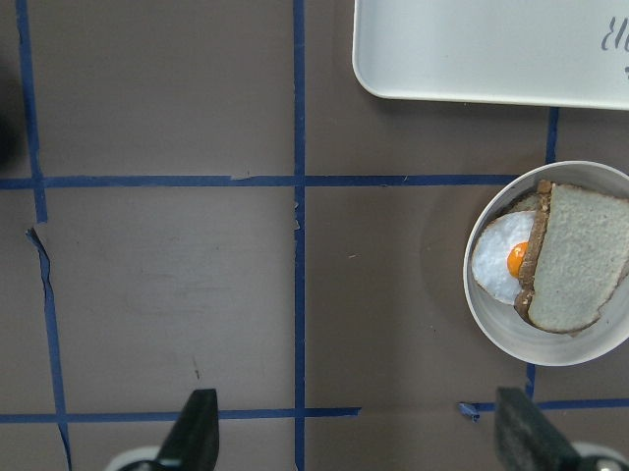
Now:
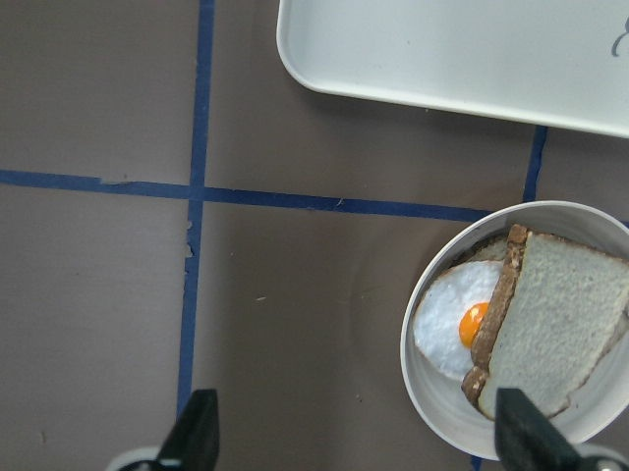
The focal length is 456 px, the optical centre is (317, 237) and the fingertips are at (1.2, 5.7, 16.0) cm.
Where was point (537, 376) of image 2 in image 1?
[571, 293]
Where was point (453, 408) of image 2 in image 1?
[508, 330]
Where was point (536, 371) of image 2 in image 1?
[570, 289]
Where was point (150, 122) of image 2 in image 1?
[264, 132]
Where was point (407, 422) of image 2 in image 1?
[473, 345]
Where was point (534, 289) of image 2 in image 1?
[561, 226]
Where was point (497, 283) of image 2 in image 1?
[533, 225]
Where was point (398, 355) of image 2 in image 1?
[462, 290]
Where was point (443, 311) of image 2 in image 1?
[493, 251]
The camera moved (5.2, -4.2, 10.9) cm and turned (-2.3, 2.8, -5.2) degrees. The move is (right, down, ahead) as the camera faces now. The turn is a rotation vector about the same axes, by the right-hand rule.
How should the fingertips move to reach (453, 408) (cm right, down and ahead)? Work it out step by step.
Match in image 1: (508, 330)
Lens distortion: small
With the camera's turn undone = (508, 330) rotated by (2.3, -2.8, 5.2) degrees = (473, 325)
Disparity in y = 325 − 408 = -83 px
Pixels from centre = 325 − 237 = 88 px
Depth = (focal length × move down − pixels from centre × move ahead) ÷ disparity = (456 × (-4.2) − 88 × 10.9) ÷ (-83) = (-1915.2 − 959.2) ÷ (-83) = -2874.4 ÷ (-83) = 34.6 cm
Right of the camera = (x − centre x) × depth ÷ focal length = (453 − 317) × 34.6 ÷ 456 = 10.3 cm
Down from the camera = (y − centre y) × depth ÷ focal length = (408 − 237) × 34.6 ÷ 456 = 13.0 cm
Offset = (right, down, depth) − fingertips = (10.3, 13.0, 34.6) − (1.2, 5.7, 16.0) = (9.1, 7.3, 18.6) cm
Is that point where the fingertips would close? no
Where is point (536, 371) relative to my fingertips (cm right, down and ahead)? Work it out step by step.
Match in image 1: (570, 289)
Lens distortion: small
With the camera's turn undone = (570, 289) rotated by (2.3, -2.8, 5.2) degrees = (536, 291)
Disparity in y = 291 − 371 = -80 px
Pixels from centre = 291 − 237 = 54 px
Depth = (focal length × move down − pixels from centre × move ahead) ÷ disparity = (456 × (-4.2) − 54 × 10.9) ÷ (-80) = (-1915.2 − 588.6) ÷ (-80) = -2503.8 ÷ (-80) = 31.3 cm
Right of the camera = (x − centre x) × depth ÷ focal length = (536 − 317) × 31.3 ÷ 456 = 15.0 cm
Down from the camera = (y − centre y) × depth ÷ focal length = (371 − 237) × 31.3 ÷ 456 = 9.2 cm
Offset = (right, down, depth) − fingertips = (15.0, 9.2, 31.3) − (1.2, 5.7, 16.0) = (13.8, 3.5, 15.3) cm
Is that point where the fingertips would close? no
